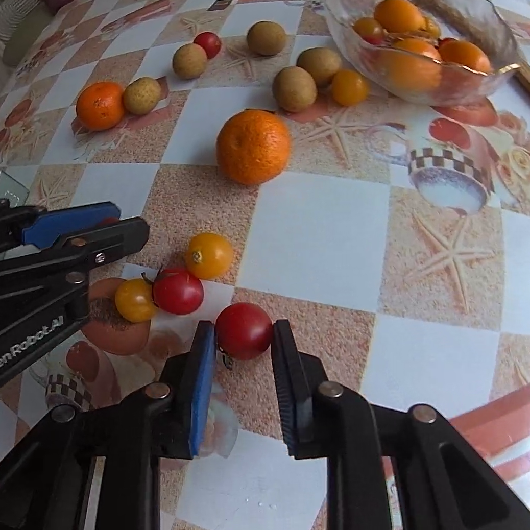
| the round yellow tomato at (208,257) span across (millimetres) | 20 |
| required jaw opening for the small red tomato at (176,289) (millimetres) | 23 |
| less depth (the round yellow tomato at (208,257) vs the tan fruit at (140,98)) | round yellow tomato |
